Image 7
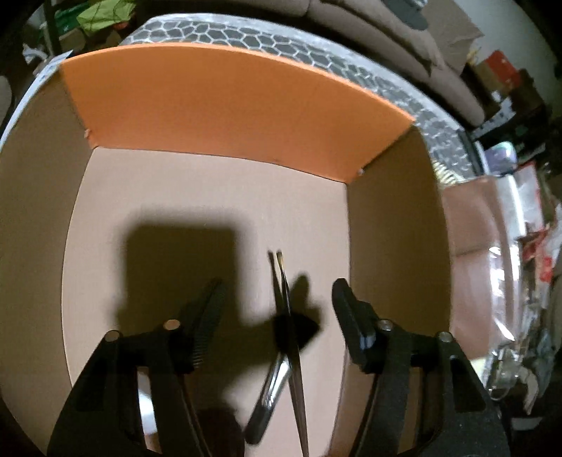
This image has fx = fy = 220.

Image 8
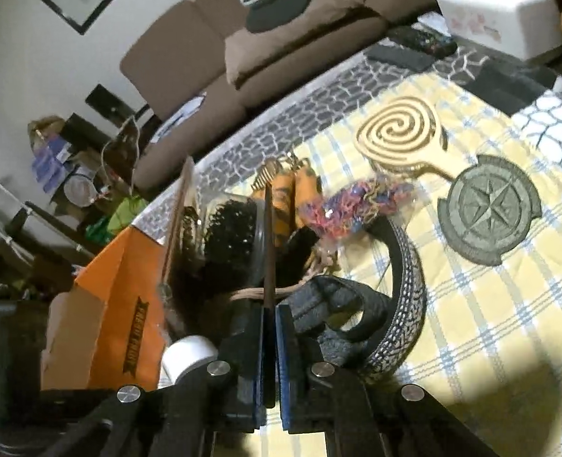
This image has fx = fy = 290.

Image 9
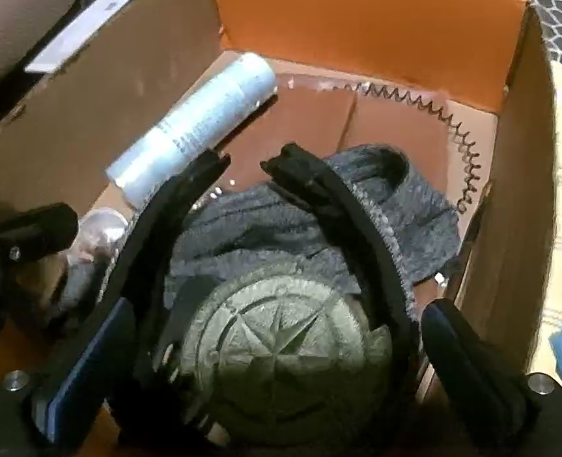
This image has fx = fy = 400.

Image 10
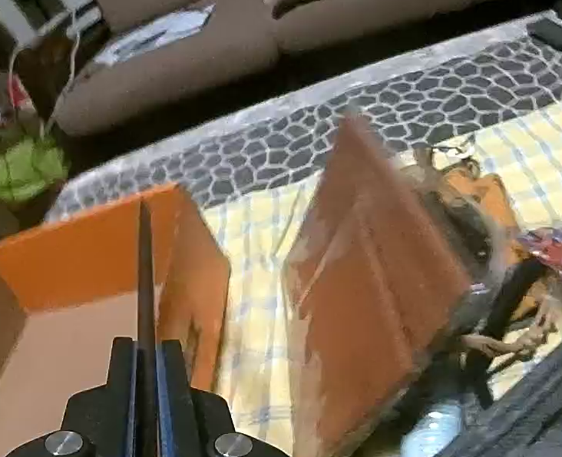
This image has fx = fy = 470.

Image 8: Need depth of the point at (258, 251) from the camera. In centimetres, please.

23.7

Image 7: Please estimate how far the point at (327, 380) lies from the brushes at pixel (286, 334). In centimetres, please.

6.4

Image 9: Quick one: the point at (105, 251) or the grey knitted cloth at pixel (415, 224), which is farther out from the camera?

point at (105, 251)

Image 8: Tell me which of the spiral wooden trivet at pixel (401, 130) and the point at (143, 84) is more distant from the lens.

point at (143, 84)

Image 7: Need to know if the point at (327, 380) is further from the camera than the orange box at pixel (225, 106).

Yes.

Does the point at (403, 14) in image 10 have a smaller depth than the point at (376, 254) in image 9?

No.

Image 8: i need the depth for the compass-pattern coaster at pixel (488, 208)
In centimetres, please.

17.2

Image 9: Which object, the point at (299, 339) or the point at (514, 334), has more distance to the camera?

point at (299, 339)

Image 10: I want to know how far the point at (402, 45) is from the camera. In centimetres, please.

98.4

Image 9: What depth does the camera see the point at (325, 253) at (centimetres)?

19.3

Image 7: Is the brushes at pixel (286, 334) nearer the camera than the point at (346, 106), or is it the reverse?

point at (346, 106)

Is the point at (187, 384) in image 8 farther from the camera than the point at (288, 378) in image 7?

No.

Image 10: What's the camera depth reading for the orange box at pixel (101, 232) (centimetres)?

37.6

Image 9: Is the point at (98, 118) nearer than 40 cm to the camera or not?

Yes.

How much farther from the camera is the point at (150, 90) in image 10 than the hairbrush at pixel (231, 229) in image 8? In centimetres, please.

80.8

